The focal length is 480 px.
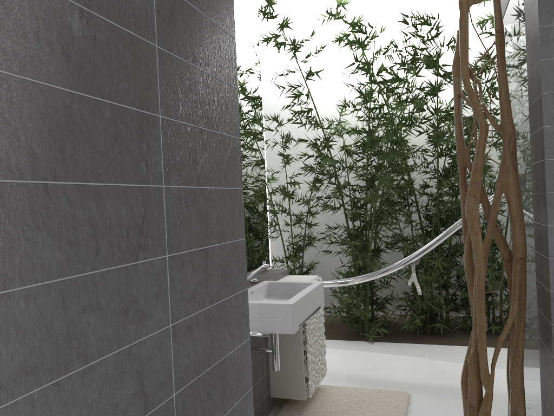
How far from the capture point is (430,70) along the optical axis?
597 cm

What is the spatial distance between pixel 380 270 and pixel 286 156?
6.92 ft

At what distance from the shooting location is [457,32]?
2.27 meters

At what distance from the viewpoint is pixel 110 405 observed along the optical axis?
2.45 feet

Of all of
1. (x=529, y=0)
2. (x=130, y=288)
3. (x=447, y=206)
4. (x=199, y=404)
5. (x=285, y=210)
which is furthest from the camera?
(x=285, y=210)

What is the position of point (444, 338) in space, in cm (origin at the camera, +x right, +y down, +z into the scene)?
(181, 140, 517)

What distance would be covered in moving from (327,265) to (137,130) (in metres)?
5.76

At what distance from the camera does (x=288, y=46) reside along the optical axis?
258 inches

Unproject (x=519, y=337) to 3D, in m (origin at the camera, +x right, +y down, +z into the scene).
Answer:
(1.05, 0.56, 2.09)

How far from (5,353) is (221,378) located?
2.02 feet

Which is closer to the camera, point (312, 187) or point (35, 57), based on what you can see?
point (35, 57)

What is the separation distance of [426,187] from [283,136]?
1.72m

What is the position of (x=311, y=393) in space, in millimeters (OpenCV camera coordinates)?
(218, 1178, 3050)

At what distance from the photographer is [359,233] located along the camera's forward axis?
212 inches

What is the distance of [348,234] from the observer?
18.1 ft

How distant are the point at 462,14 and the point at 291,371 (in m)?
2.22

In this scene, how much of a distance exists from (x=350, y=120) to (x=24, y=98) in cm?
592

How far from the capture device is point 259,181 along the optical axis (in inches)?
135

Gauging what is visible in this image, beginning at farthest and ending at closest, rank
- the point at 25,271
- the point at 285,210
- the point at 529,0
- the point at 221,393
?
the point at 285,210 > the point at 529,0 > the point at 221,393 > the point at 25,271

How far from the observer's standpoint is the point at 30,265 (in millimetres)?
612

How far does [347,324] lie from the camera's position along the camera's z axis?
5926mm

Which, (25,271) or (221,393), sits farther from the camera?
(221,393)

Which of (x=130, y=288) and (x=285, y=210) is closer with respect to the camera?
(x=130, y=288)
